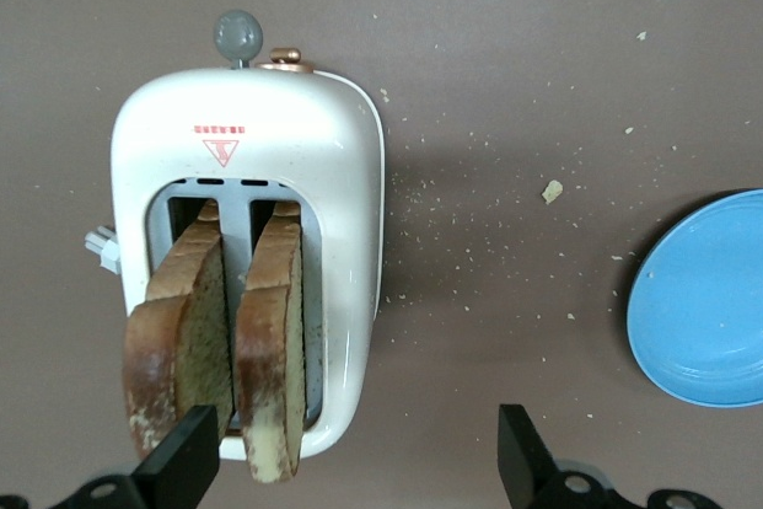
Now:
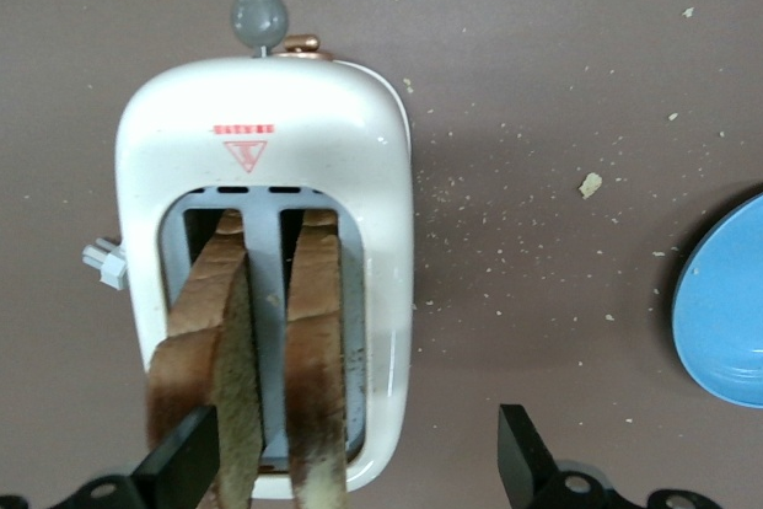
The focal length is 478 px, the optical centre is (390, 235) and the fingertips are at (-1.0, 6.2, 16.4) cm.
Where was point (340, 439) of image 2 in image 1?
[284, 390]
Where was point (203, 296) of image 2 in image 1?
[178, 269]
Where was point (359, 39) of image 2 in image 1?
[341, 53]
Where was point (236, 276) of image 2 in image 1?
[209, 255]
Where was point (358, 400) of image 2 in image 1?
[317, 372]
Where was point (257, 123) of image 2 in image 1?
[230, 125]
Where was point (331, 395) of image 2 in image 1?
[274, 350]
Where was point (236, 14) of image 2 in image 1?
[218, 31]
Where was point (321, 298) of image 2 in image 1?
[275, 273]
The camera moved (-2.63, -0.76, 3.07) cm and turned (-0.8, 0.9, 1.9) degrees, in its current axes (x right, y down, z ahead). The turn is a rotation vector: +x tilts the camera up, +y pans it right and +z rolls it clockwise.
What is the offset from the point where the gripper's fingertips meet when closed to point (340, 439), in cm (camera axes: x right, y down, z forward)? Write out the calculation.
Same point in image 1: (284, 390)
Lens distortion: small
Without the rotation = (284, 390) rotated by (0.8, -0.9, -1.9) degrees = (282, 387)
Parallax in x = 282 − 340 = -58 px
Pixels from centre = 282 − 390 = -108 px
Depth = (focal length × move right − pixels from centre × move ahead) ÷ parallax = (478 × (-2.63) − (-108) × 3.07) ÷ (-58) = (-1257.14 − (-331.56)) ÷ (-58) = -925.58 ÷ (-58) = 16.0 cm
Right of the camera = (x − centre x) × depth ÷ focal length = (340 − 390) × 16.0 ÷ 478 = -1.7 cm
Down from the camera = (y − centre y) × depth ÷ focal length = (439 − 235) × 16.0 ÷ 478 = 6.8 cm
Offset = (right, down, depth) − fingertips = (-1.7, 6.8, 16.0) − (-1.0, 6.2, 16.4) = (-0.7, 0.6, -0.4) cm
If I closed now, would that point be between the fingertips? yes
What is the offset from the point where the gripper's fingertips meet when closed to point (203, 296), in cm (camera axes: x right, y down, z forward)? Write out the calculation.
Same point in image 1: (178, 269)
Lens distortion: small
Without the rotation = (178, 269) rotated by (0.8, -0.9, -1.9) degrees = (170, 270)
Parallax in x = 170 − 203 = -33 px
Pixels from centre = 170 − 390 = -220 px
Depth = (focal length × move right − pixels from centre × move ahead) ÷ parallax = (478 × (-2.63) − (-220) × 3.07) ÷ (-33) = (-1257.14 − (-675.4)) ÷ (-33) = -581.74 ÷ (-33) = 17.6 cm
Right of the camera = (x − centre x) × depth ÷ focal length = (203 − 390) × 17.6 ÷ 478 = -6.9 cm
Down from the camera = (y − centre y) × depth ÷ focal length = (296 − 235) × 17.6 ÷ 478 = 2.2 cm
Offset = (right, down, depth) − fingertips = (-6.9, 2.2, 17.6) − (-1.0, 6.2, 16.4) = (-5.9, -4.0, 1.2) cm
If I closed now, would that point be between the fingertips? no
